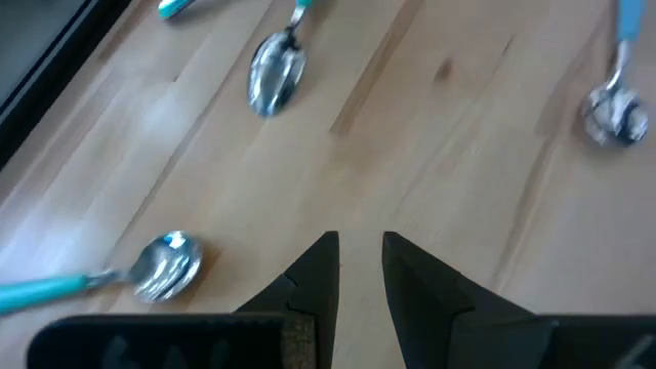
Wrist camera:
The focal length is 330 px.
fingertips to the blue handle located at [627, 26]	21 cm.
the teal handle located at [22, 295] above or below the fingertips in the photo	Below.
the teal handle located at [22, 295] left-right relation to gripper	Left.
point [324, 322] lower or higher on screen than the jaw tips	Lower.
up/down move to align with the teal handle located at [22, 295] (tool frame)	8 cm down.
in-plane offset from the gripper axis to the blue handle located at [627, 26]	16 cm right; 8 cm up.
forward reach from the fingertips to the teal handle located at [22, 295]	8 cm.
